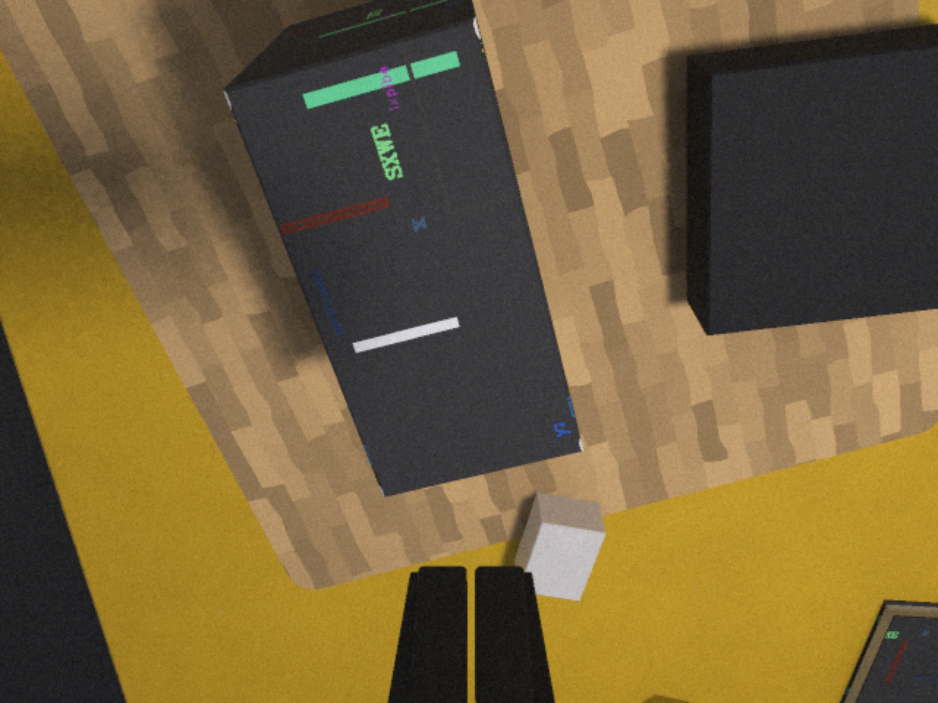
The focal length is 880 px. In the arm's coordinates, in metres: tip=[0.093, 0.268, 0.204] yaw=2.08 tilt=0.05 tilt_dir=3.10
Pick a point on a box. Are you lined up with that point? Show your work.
Box: pixel (409, 237)
Going straight down, the gripper lands at: (458, 276)
Error right in the picture ~ -0.013 m
Error up in the picture ~ 0.010 m
Picture right, in the arm's axes = (cos(yaw), sin(yaw)) = (cos(2.08), sin(2.08)) = (-0.487, 0.873)
Picture up, in the arm's axes = (-sin(yaw), cos(yaw)) = (-0.873, -0.487)
Move = error right * picture right + error up * picture up = -0.013 * (-0.487, 0.873) + 0.010 * (-0.873, -0.487) = (-0.002, -0.016) m
Goal = tip + move = (0.093, 0.268) + (-0.002, -0.016) = (0.091, 0.252) m
Length of the move = sqrt((-0.002)**2 + (-0.016)**2) = 0.016 m
Lined up (within 0.02 m)? 0.016 < 0.02, so yes
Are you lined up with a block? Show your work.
Block: pixel (560, 545)
Going straight down, the gripper lands at: (458, 276)
Error right in the picture ~ 0.041 m
Error up in the picture ~ -0.154 m
Picture right, in the arm's axes = (cos(yaw), sin(yaw)) = (cos(2.08), sin(2.08)) = (-0.487, 0.873)
Picture up, in the arm's axes = (-sin(yaw), cos(yaw)) = (-0.873, -0.487)
Move = error right * picture right + error up * picture up = 0.041 * (-0.487, 0.873) + (-0.154) * (-0.873, -0.487) = (0.114, 0.111) m
Goal = tip + move = (0.093, 0.268) + (0.114, 0.111) = (0.207, 0.379) m
Length of the move = sqrt(0.114**2 + 0.111**2) = 0.159 m
Lined up (within 0.02 m)? 0.159 >= 0.02, so no
